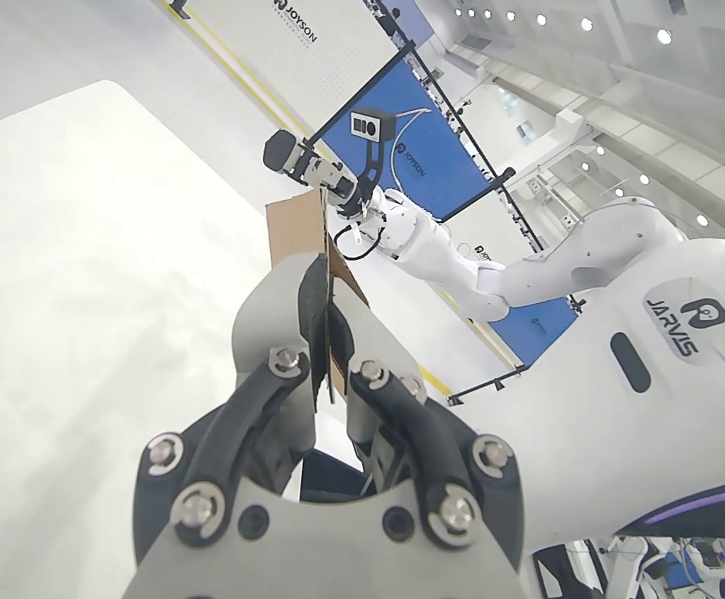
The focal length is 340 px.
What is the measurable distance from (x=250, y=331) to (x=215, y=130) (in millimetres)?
2252

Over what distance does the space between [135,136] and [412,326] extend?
2.54 meters

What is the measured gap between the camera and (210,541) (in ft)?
0.17

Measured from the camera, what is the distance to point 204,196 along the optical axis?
623mm

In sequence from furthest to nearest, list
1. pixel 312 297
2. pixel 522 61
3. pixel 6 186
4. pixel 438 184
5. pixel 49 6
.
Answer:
pixel 522 61, pixel 438 184, pixel 49 6, pixel 6 186, pixel 312 297

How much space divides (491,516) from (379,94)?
3234mm

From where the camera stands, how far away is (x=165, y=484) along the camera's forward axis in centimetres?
6.2

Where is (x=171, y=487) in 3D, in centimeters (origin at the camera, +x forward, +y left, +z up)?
(6.2, 3.7, -3.6)

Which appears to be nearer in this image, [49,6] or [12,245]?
[12,245]

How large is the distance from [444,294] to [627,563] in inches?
107.24

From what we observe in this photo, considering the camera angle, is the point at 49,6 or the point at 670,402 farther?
the point at 49,6

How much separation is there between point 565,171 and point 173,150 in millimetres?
6845

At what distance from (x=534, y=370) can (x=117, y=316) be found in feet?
1.81

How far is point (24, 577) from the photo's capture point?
0.723 feet

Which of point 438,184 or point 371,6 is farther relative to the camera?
point 438,184

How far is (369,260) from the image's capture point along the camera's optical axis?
2847 mm

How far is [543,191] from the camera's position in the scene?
5886 millimetres

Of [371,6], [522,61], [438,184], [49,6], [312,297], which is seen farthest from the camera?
[522,61]

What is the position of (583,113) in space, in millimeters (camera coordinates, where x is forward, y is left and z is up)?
(5573, -3638, 3034)

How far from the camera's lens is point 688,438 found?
29.7cm

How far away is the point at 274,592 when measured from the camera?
49 mm

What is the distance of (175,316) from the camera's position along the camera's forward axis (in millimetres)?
454

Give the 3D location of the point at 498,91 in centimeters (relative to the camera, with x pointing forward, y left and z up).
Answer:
(579.8, -235.7, 357.1)
